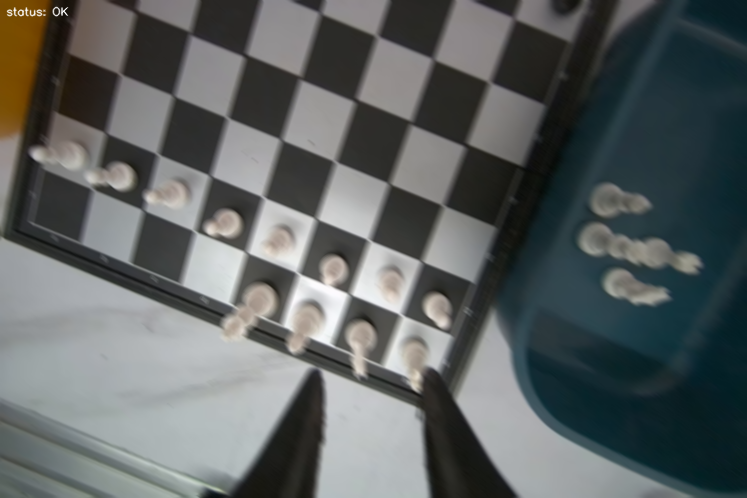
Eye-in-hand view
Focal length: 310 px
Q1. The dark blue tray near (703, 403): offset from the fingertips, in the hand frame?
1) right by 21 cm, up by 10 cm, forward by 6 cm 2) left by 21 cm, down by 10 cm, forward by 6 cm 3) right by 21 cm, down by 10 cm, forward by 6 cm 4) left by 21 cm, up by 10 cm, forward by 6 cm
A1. 3)

